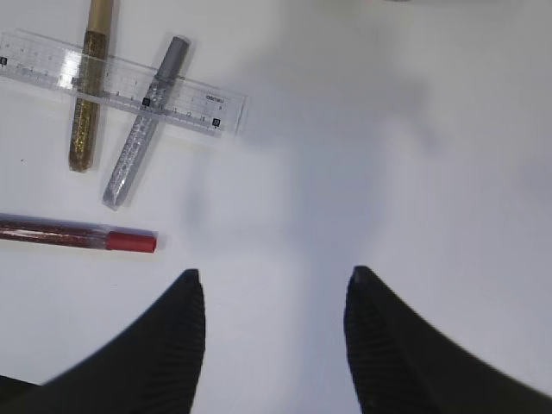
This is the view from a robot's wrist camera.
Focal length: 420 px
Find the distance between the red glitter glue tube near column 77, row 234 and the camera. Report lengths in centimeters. Around 30.5 centimeters.
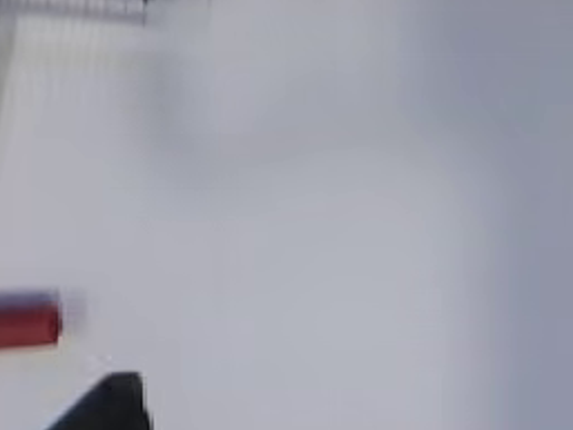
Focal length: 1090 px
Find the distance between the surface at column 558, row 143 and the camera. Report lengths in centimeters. Around 30.1 centimeters.
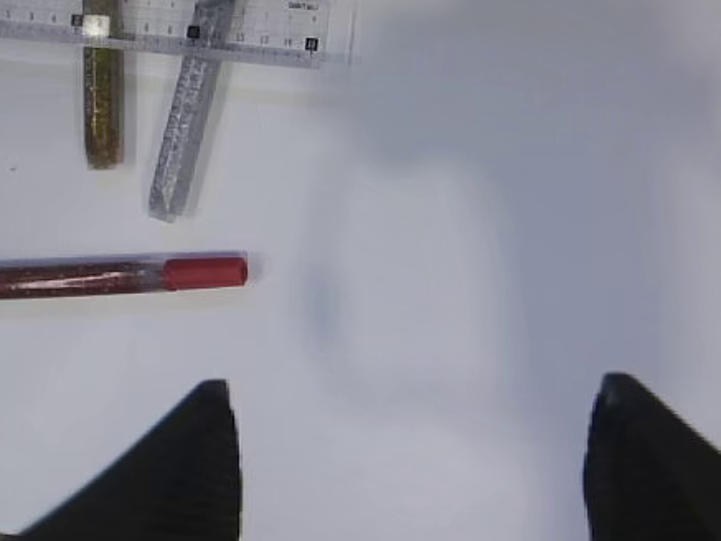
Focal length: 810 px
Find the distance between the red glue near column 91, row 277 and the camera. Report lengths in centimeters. Around 35.9 centimeters.
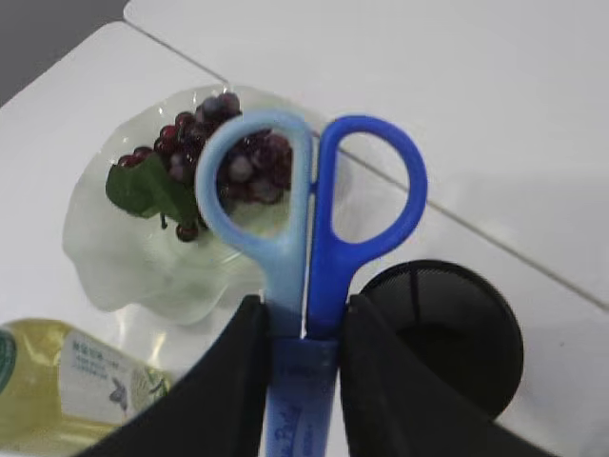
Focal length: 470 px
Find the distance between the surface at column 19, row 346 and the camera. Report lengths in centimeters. Around 22.7 centimeters.
